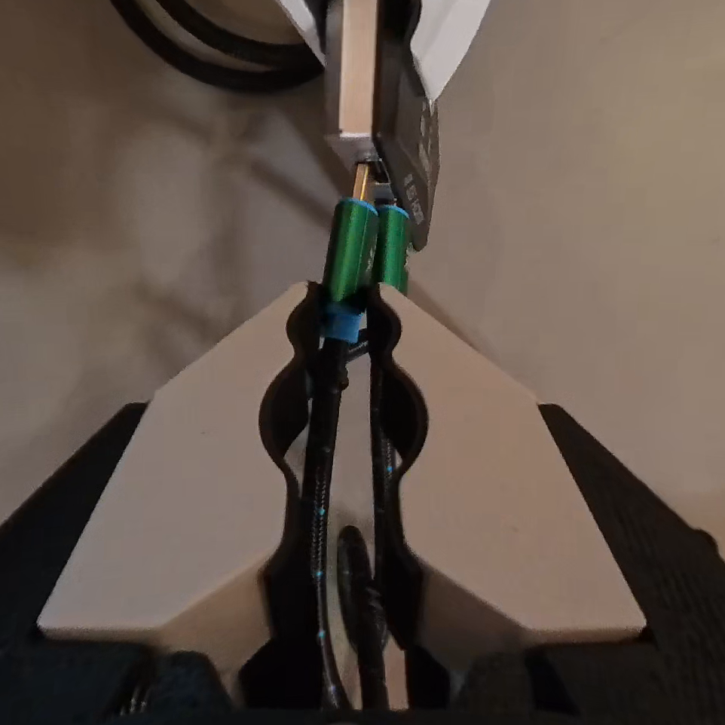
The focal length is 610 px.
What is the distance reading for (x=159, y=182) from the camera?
8.72 inches

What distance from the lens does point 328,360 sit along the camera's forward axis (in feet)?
0.480

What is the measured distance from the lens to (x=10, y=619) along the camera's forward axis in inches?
2.56

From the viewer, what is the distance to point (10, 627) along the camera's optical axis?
6.5 centimetres

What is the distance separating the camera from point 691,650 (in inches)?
2.52

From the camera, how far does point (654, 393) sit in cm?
24.3

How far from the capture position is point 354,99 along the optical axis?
135 mm

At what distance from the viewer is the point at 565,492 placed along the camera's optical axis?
0.081 metres

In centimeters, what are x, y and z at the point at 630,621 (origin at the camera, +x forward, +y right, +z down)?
(6.6, 2.8, 2.7)

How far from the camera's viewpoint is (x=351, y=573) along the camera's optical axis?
0.239 meters
